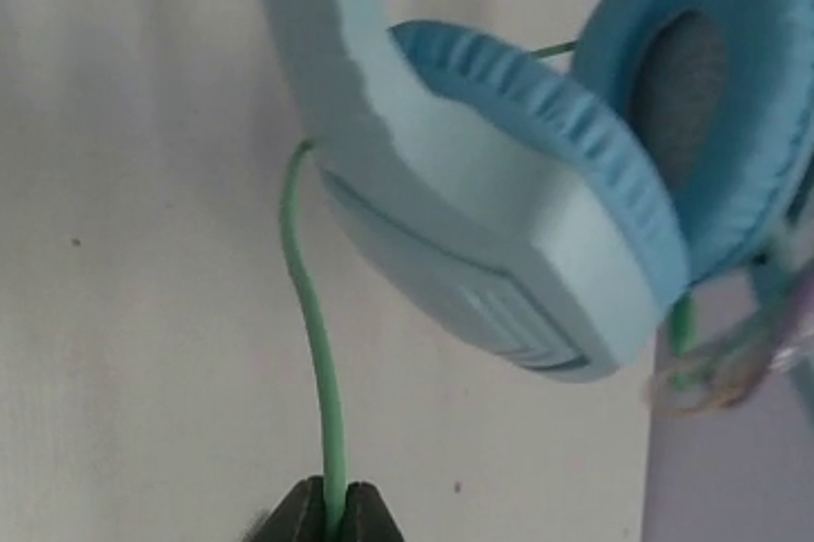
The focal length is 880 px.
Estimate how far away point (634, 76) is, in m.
0.288
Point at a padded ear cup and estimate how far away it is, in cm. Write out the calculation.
Position in the image: (467, 65)
Endpoints: (440, 23), (685, 256)
Apparent span = √((685 - 440)² + (256 - 23)²) = 338 px
Physical span ≈ 8.8 cm
Distance from the camera = focal length × physical span / apparent span = 880 × 8.8 / 338 = 22.9 cm
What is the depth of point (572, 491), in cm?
58.9
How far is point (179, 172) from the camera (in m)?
0.356
